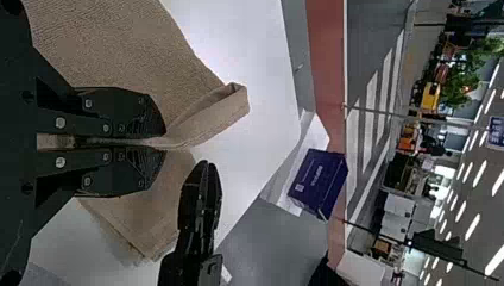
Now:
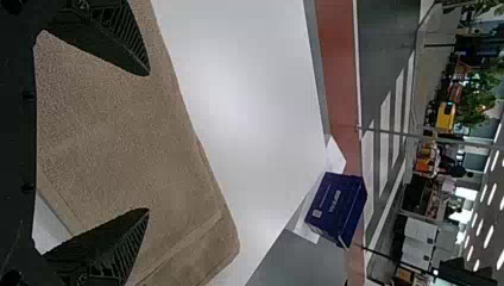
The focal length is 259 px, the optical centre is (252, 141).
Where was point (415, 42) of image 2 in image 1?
[405, 21]
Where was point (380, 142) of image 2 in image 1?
[365, 121]
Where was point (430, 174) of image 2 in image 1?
[412, 153]
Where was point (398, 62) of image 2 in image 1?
[387, 42]
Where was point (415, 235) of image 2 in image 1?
[394, 210]
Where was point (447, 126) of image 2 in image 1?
[431, 107]
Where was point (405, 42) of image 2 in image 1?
[395, 20]
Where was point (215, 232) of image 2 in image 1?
hidden
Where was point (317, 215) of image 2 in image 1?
[300, 189]
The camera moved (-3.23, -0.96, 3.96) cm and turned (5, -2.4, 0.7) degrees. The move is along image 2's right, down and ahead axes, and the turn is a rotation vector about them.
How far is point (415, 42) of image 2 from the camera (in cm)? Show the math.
Same point in image 1: (405, 21)
Lens distortion: small
With the camera's turn undone = (405, 21) rotated by (-5, 2.4, -0.7) degrees = (413, 43)
Disparity in x = 413 - 415 = -2 px, too small to triangulate
Depth: about 570.4 cm
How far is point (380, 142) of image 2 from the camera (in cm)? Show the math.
Same point in image 1: (365, 121)
Lens distortion: small
With the camera's turn undone = (365, 121) rotated by (-5, 2.4, -0.7) degrees = (378, 142)
Disparity in x = 378 - 380 = -2 px, too small to triangulate
Depth: about 465.8 cm
